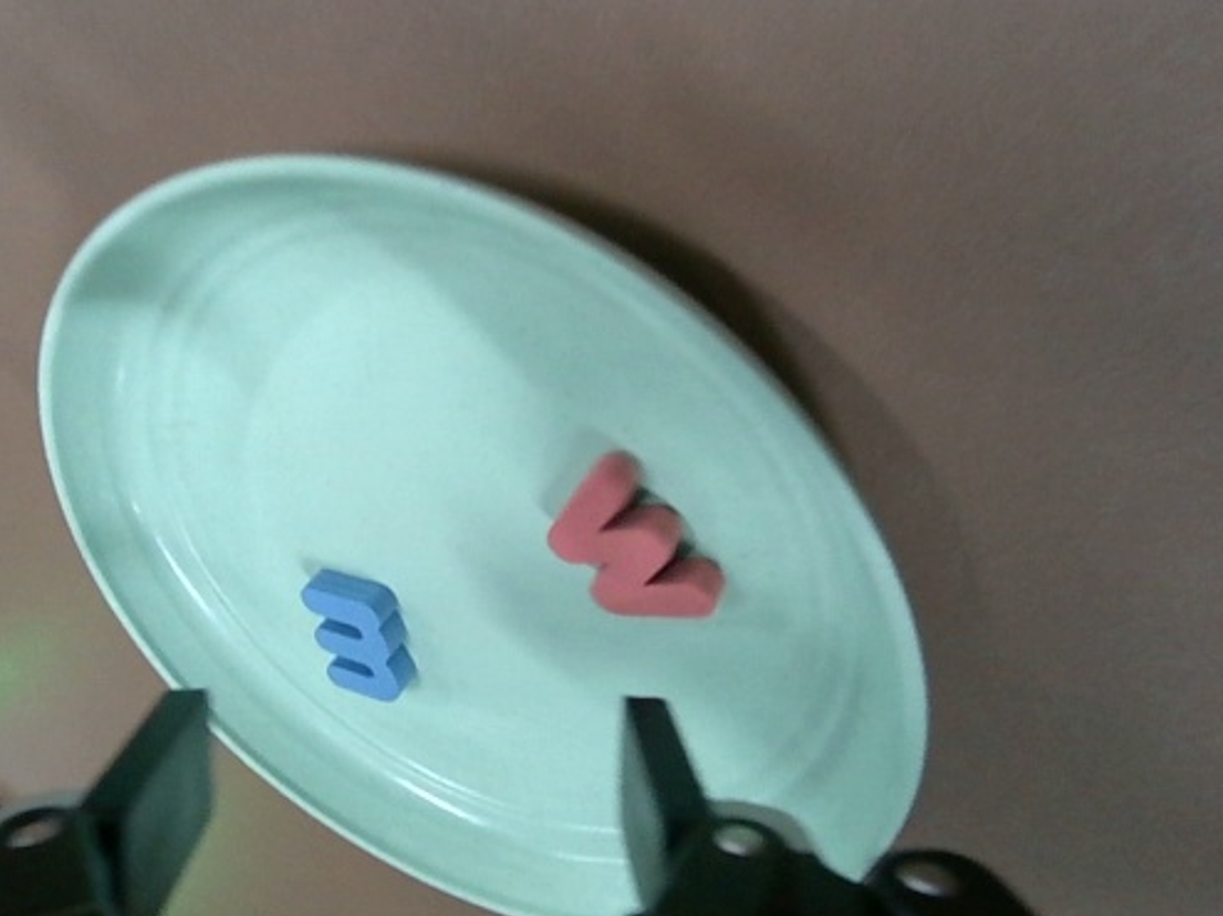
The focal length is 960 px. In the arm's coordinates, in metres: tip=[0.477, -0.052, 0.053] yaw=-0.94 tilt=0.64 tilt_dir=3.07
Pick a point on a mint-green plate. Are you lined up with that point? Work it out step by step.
Mint-green plate: at (360, 367)
Going straight down, the gripper lands at: (543, 556)
Gap right in the image ≈ -0.043 m
Gap up in the image ≈ 0.038 m
Image right, in the arm's axes = (cos(yaw), sin(yaw)) = (cos(-0.94), sin(-0.94)) = (0.590, -0.808)
Image up, in the arm's axes = (-sin(yaw), cos(yaw)) = (0.808, 0.590)
Move = gap right × image right + gap up × image up = -0.043 × (0.590, -0.808) + 0.038 × (0.808, 0.590) = (0.005, 0.057) m
Target = tip + move = (0.477, -0.052) + (0.005, 0.057) = (0.482, 0.005) m
Distance to move = √(0.005² + 0.057²) = 0.057 m
Lined up (within 0.02 m)? 0.057 ≥ 0.02, so no
